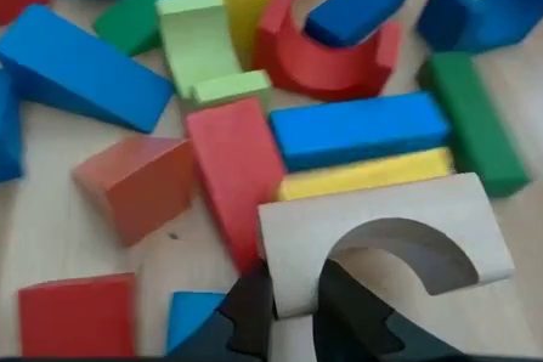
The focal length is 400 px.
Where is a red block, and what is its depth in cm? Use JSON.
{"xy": [228, 131], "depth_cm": 14.4}
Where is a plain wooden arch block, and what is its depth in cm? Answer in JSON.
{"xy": [425, 219], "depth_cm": 10.1}
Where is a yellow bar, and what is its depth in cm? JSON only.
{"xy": [409, 168], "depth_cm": 14.8}
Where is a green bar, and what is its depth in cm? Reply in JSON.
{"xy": [482, 146], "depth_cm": 16.5}
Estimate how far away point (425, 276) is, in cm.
12.1
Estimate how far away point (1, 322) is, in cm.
12.5
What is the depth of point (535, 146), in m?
0.188
